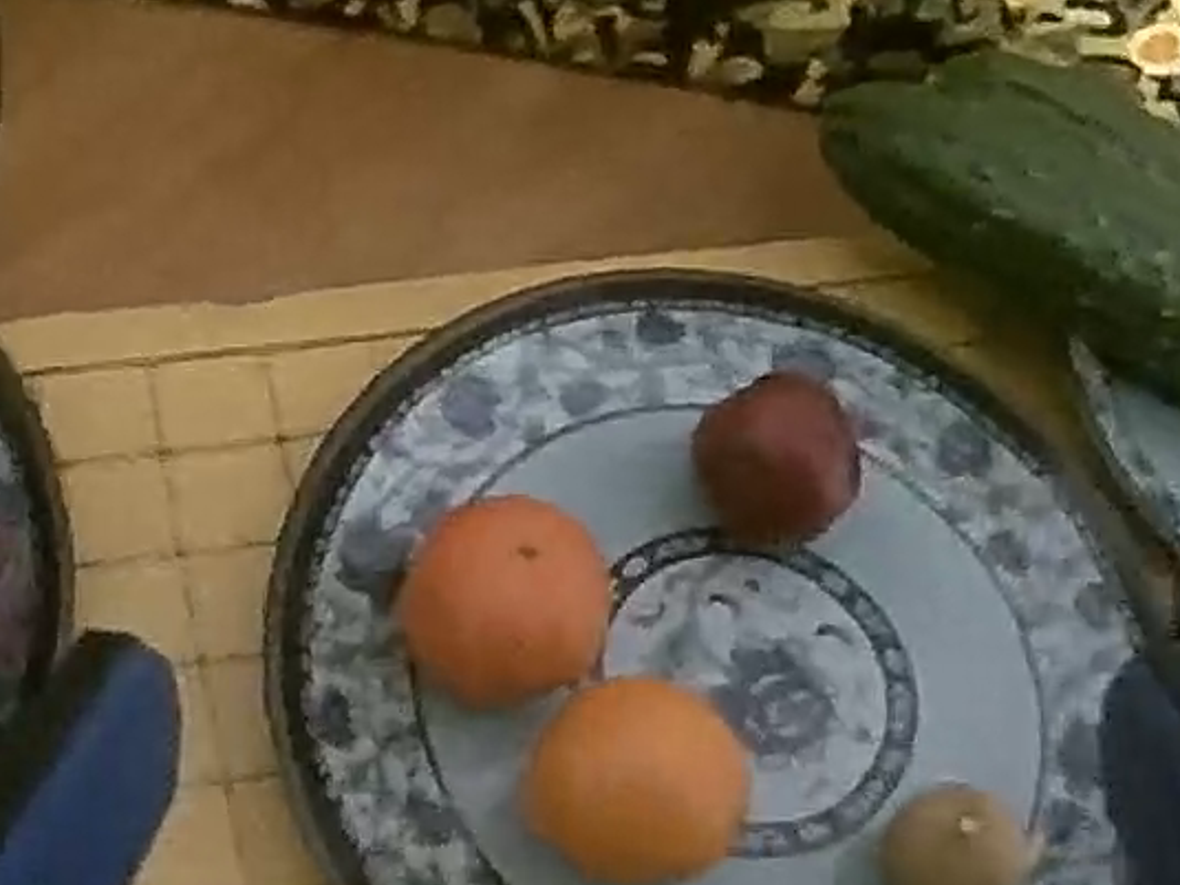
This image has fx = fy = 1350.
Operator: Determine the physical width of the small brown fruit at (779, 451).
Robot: Approximately 1.2 in.
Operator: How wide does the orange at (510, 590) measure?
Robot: It measures about 1.4 in.
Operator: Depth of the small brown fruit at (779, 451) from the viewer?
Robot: I'd say 9.7 in.
